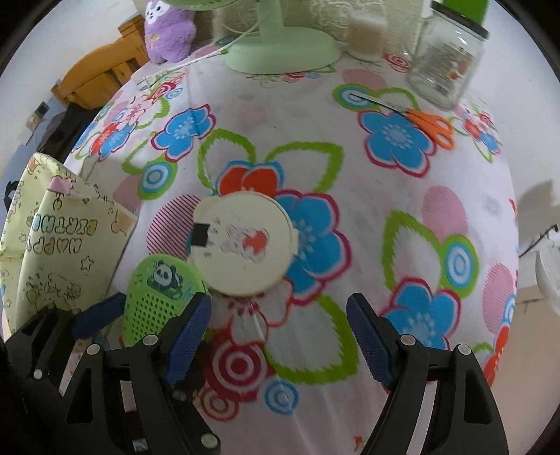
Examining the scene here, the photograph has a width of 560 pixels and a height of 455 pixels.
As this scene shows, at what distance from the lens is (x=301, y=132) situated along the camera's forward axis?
17.6 cm

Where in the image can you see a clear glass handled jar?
(446, 66)

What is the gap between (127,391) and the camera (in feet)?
0.404

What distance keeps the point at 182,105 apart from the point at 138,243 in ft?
0.591

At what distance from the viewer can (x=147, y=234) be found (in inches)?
6.45

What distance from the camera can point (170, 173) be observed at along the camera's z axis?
181 mm

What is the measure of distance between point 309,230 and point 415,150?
0.132m

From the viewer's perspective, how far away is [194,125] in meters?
0.197

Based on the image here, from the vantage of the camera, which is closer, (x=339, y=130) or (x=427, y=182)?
(x=427, y=182)

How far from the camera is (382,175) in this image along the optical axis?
15.5 centimetres

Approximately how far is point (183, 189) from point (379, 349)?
18.2cm

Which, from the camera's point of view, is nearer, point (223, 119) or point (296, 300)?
point (296, 300)

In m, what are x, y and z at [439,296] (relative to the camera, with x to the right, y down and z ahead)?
(0.119, 0.042, 0.122)

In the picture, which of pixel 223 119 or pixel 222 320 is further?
pixel 223 119

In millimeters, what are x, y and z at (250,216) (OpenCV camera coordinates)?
(-19, -16, 148)

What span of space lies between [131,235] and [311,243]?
0.160m

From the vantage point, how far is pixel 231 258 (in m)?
0.141

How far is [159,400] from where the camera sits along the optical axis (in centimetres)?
4.3
